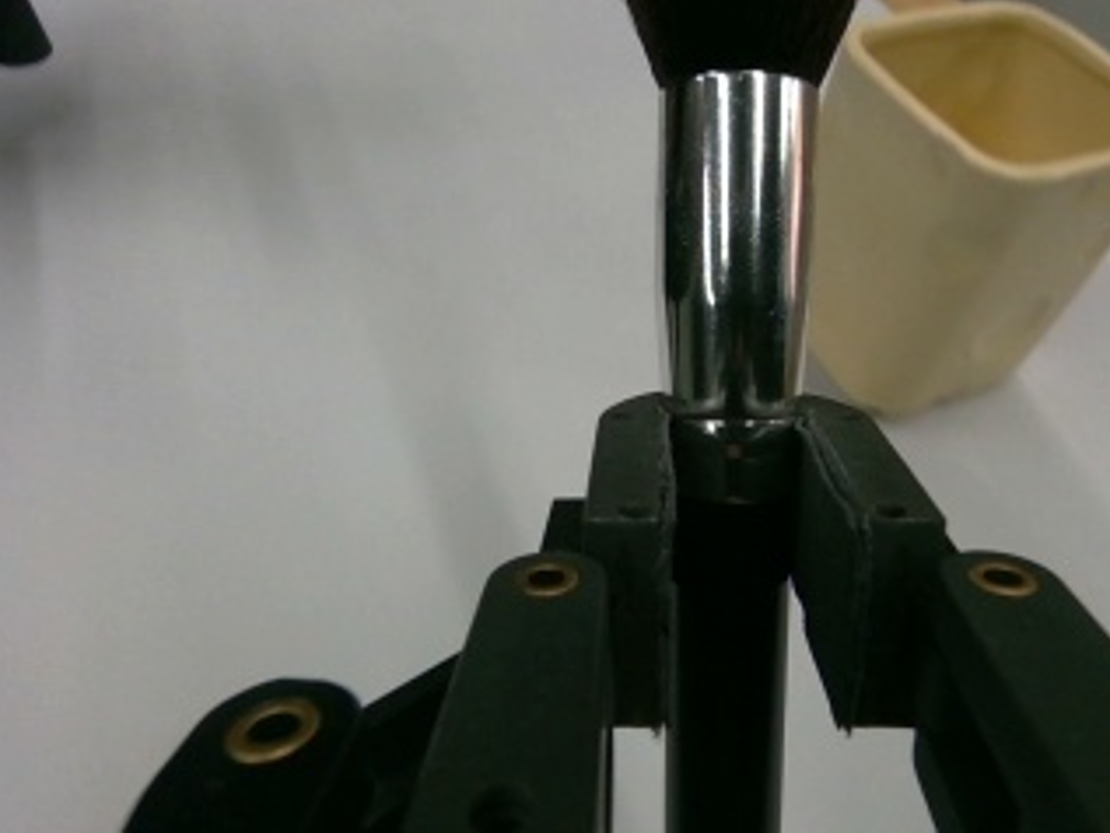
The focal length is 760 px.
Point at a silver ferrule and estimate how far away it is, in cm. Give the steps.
Position in the image: (740, 113)
Edge pixels: (731, 421), (739, 75)
Size in pixels = sqrt((739 - 731)**2 + (421 - 75)**2) = 346 px
Actual size ~ 3.6 cm
Depth = focal length * actual size / size in pixels = 760 * 3.6 / 346 = 7.9 cm
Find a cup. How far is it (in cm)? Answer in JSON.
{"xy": [936, 173], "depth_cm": 20.0}
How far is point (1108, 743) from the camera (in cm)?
4.9
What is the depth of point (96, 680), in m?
0.198
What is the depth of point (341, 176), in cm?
32.5
